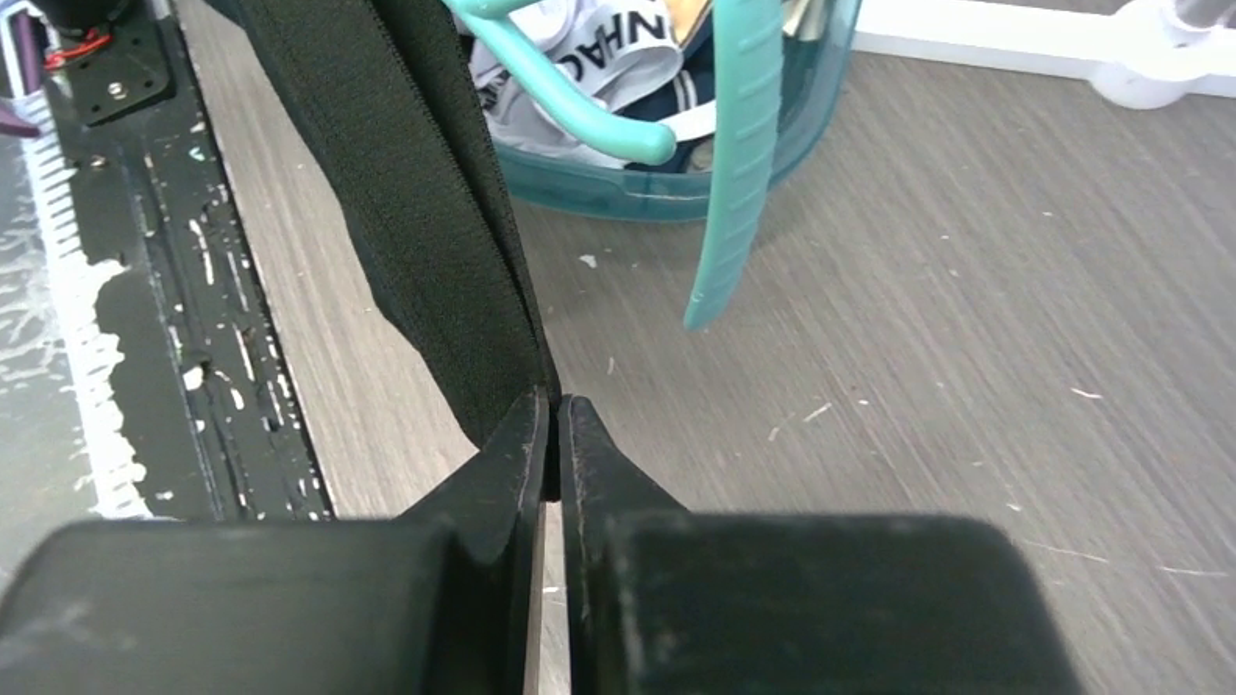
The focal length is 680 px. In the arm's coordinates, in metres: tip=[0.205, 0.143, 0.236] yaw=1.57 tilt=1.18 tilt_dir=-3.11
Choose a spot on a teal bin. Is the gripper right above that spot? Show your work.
Teal bin: pixel (576, 188)
Spot straight below the gripper: (596, 487)
Gap right in the picture ≈ -0.004 m
Gap up in the picture ≈ 0.138 m
Picture right, in the arm's axes = (cos(yaw), sin(yaw)) = (cos(1.57), sin(1.57)) = (0.001, 1.000)
Picture up, in the arm's axes = (-sin(yaw), cos(yaw)) = (-1.000, 0.001)
Move = gap right · picture right + gap up · picture up = -0.004 · (0.001, 1.000) + 0.138 · (-1.000, 0.001) = (-0.138, -0.004) m
Goal = tip + move = (0.205, 0.143) + (-0.138, -0.004) = (0.067, 0.139) m
Length of the move = √((-0.138)² + (-0.004)²) = 0.138 m
Lined up (within 0.02 m)? 0.138 ≥ 0.02, so no
